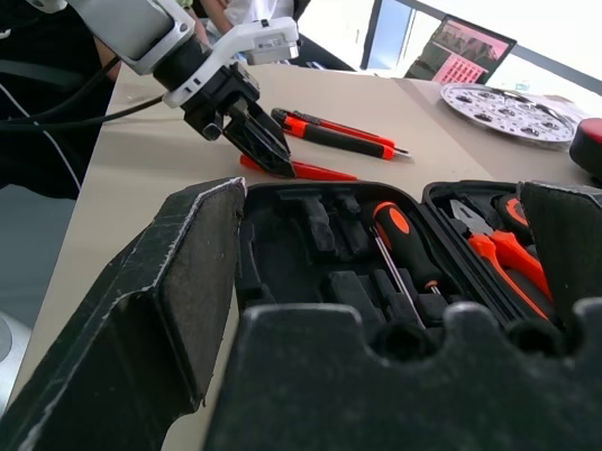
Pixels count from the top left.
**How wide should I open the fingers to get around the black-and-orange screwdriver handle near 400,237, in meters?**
Probably around 0.024 m.

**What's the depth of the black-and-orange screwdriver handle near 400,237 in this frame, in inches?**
I'd estimate 12.0 in.

